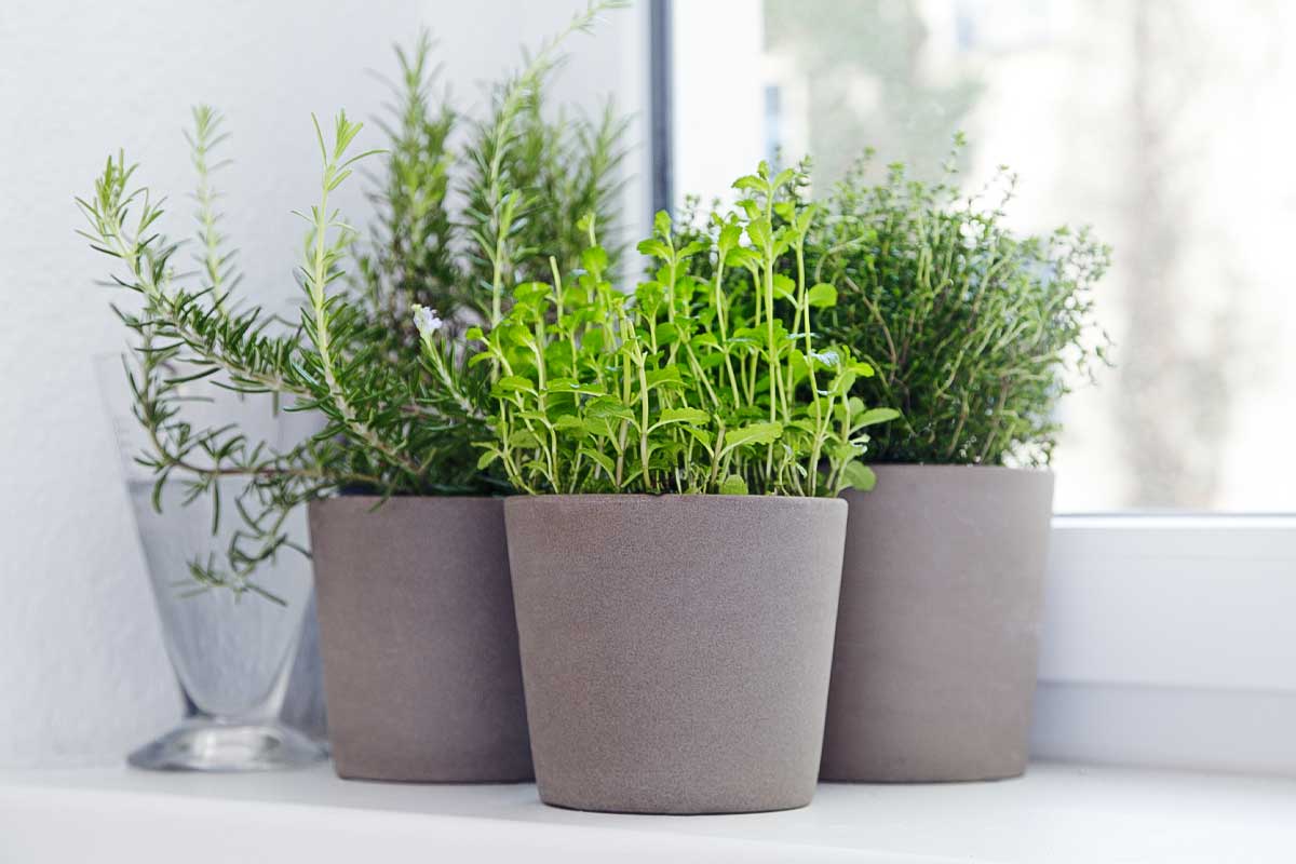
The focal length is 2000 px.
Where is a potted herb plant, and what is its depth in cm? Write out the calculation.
Location: (679, 517)
Opposite edges: (669, 812), (741, 180)
Span in the image = √((741 - 669)² + (812 - 180)²) = 636 px
Physical span ≈ 23.5 cm
Depth = focal length · physical span / span in the image = 2000 · 23.5 / 636 = 73.9 cm
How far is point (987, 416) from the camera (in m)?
0.829
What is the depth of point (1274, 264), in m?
0.925
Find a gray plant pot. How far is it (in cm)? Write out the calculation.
Location: (675, 648)
Opposite edges: (610, 495), (745, 811)
Span in the image = √((745 - 610)² + (811 - 495)²) = 344 px
Physical span ≈ 12.5 cm
Depth = focal length · physical span / span in the image = 2000 · 12.5 / 344 = 72.7 cm
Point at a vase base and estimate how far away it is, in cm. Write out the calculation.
Location: (227, 747)
Opposite edges: (125, 758), (323, 745)
Span in the image = √((323 - 125)² + (758 - 745)²) = 198 px
Physical span ≈ 8.6 cm
Depth = focal length · physical span / span in the image = 2000 · 8.6 / 198 = 86.9 cm
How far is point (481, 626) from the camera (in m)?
0.826
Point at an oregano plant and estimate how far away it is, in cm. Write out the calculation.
Location: (679, 365)
Opposite edges: (427, 354), (842, 346)
Span in the image = √((842 - 427)² + (354 - 346)²) = 415 px
Physical span ≈ 15.8 cm
Depth = focal length · physical span / span in the image = 2000 · 15.8 / 415 = 76.1 cm
